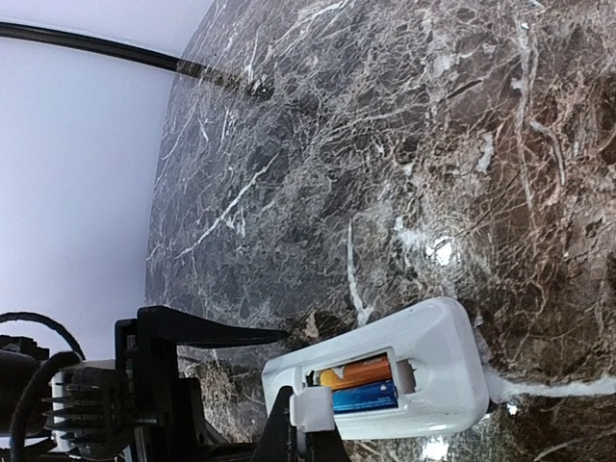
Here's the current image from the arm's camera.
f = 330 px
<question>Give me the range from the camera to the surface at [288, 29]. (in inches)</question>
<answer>It's about 9.9 in away.</answer>
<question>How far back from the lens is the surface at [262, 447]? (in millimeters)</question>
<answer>Roughly 62 mm.</answer>
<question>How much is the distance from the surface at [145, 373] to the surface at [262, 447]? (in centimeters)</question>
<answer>I get 12.5 cm.</answer>
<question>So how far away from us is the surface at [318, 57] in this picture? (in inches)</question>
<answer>Around 8.2 in.</answer>
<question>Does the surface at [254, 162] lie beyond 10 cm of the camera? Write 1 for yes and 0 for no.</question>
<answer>1</answer>
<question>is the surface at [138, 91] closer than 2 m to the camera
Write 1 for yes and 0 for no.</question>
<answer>1</answer>
